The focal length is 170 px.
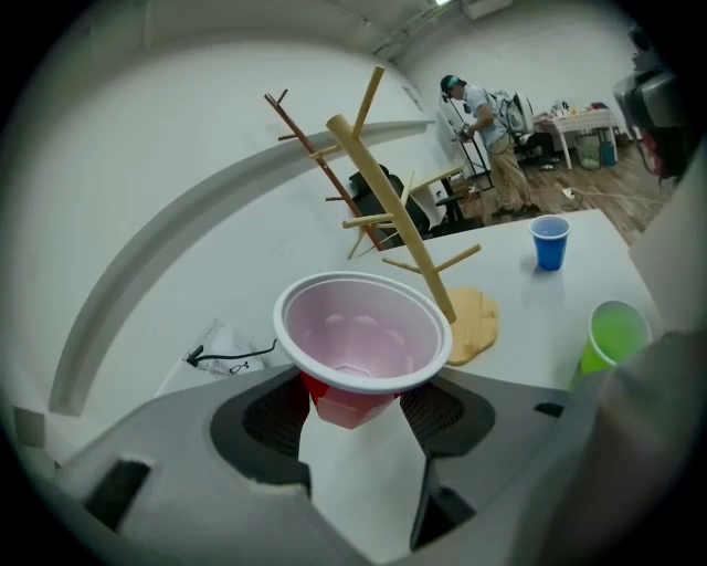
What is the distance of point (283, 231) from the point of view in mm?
856

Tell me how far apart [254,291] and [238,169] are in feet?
2.035

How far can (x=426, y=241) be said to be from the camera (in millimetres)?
540

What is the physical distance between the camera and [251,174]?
0.744 metres

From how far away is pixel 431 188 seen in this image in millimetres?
2026

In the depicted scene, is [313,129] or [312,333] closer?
[312,333]

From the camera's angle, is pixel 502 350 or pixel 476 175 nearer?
pixel 502 350

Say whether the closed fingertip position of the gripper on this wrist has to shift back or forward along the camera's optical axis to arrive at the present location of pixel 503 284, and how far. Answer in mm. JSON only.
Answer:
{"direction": "forward", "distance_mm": 135}

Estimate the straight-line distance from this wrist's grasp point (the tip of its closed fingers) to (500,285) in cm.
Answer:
30.1

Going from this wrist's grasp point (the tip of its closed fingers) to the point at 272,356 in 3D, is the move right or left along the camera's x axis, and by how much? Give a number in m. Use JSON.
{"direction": "left", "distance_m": 0.326}

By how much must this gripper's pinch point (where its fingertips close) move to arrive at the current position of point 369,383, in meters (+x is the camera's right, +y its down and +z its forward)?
(-0.003, -0.023, -0.066)

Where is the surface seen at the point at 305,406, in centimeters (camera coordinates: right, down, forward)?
(-2.7, 7.1, 7.9)

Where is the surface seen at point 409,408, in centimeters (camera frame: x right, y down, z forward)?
(3.0, 6.9, 7.4)

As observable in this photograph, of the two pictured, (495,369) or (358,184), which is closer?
(495,369)

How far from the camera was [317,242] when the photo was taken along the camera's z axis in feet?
3.186

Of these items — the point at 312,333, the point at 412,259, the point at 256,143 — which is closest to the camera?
the point at 312,333

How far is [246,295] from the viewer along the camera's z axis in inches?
28.58

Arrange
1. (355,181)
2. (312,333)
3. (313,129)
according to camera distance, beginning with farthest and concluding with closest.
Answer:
(355,181) → (313,129) → (312,333)

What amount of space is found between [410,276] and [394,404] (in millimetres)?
320

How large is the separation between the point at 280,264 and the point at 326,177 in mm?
692

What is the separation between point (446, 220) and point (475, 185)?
4.324ft

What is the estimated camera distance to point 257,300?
29.78 inches

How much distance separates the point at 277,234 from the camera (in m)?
0.837

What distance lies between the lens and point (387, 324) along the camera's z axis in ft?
0.312

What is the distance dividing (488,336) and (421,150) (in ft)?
9.048

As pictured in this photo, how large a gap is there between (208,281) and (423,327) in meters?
0.889

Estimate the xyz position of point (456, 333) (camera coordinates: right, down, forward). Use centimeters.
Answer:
(16.7, 8.5, 23.6)
